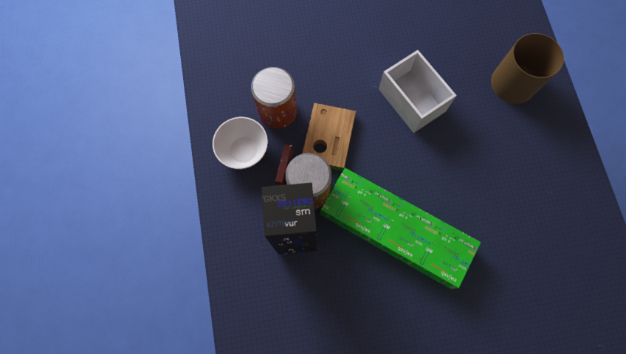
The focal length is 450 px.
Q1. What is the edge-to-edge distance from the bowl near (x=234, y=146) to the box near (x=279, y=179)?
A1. ~3 cm.

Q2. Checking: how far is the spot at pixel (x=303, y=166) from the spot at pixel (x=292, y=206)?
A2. ~14 cm.

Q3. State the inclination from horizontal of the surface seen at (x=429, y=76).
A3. ~90°.

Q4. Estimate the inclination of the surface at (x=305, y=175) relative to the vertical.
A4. ~90°.

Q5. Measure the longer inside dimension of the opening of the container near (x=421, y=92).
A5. ~10 cm.

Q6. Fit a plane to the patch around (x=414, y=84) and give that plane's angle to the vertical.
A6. ~90°.

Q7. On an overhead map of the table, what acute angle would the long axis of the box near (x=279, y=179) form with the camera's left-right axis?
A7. ~77°.

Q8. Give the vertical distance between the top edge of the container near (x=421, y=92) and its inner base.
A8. ~6 cm.

